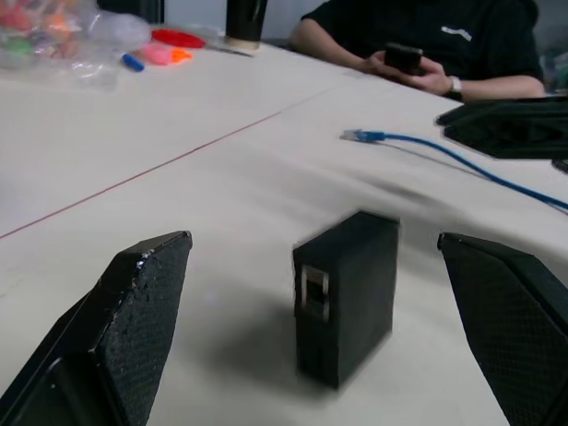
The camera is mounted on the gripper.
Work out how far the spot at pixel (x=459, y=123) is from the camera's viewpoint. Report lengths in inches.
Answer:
about 8.4 in
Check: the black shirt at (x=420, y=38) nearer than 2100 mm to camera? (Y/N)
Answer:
Y
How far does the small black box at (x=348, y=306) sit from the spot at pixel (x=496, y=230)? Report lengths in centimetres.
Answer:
about 18.2 cm
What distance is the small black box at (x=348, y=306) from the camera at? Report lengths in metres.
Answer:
about 0.124 m
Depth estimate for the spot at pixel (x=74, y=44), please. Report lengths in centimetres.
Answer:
about 37.2 cm
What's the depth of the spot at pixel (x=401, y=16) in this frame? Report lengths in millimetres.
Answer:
about 904 mm
